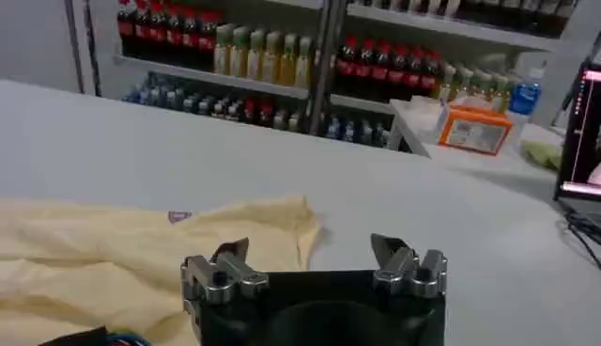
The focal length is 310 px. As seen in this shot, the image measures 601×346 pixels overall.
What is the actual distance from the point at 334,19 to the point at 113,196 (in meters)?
1.055

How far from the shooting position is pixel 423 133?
846mm

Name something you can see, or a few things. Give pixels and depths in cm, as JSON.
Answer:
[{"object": "T-shirt", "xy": [113, 254], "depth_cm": 29.9}]

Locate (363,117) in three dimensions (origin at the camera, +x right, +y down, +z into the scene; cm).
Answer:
(29.9, -30.5, 156.1)

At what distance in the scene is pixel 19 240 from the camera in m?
0.298

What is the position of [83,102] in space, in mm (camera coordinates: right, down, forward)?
(-452, -157, 629)

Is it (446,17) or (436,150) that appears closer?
(436,150)

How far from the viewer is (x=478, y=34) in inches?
48.29

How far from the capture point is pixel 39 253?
0.288 m

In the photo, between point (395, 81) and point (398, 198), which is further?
point (395, 81)

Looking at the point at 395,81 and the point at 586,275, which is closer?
the point at 586,275

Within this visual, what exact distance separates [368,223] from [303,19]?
55.21 inches

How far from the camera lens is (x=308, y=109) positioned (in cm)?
136.7

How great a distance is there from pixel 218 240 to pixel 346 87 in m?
1.162

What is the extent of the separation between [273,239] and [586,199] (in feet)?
1.942

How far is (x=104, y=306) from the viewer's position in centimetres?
25.1

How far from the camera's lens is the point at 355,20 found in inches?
57.47

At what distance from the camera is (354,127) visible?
59.13 inches
